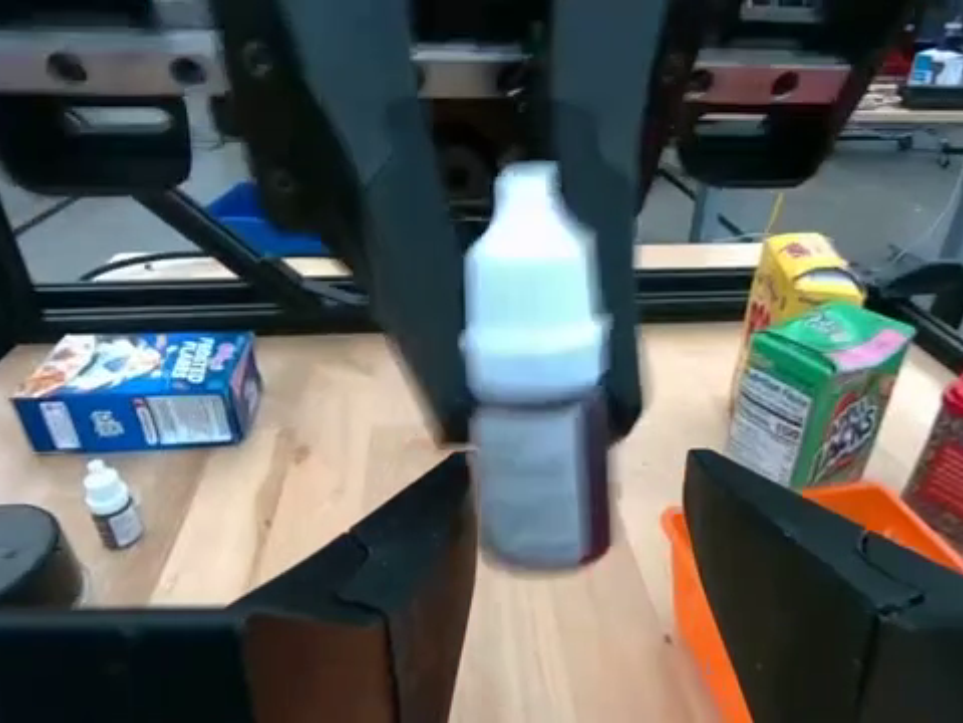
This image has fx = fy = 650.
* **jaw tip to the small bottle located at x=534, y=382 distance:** 3.7cm.
